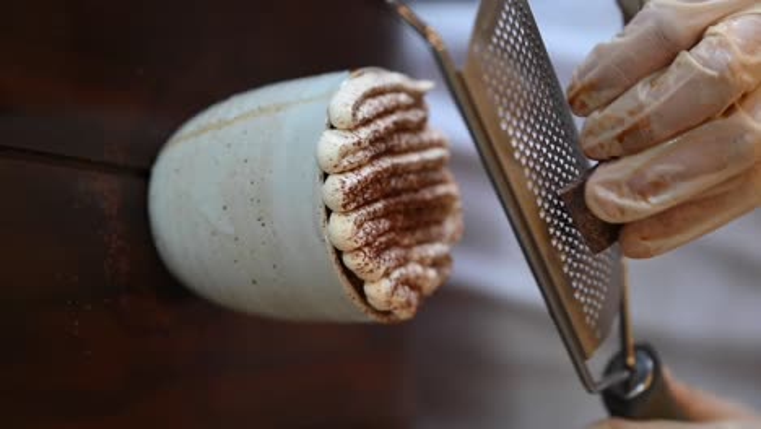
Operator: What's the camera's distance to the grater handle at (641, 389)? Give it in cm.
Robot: Estimated at 41.1 cm.
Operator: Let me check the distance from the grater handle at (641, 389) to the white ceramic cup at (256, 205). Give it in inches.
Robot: I'd say 6.3 in.
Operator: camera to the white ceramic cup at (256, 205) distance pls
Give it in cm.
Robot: About 35.9 cm from the camera.
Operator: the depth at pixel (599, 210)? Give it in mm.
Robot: It's about 346 mm away.
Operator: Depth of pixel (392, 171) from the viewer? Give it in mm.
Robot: Somewhere near 365 mm.
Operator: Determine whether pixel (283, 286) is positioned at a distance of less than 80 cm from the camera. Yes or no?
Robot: yes
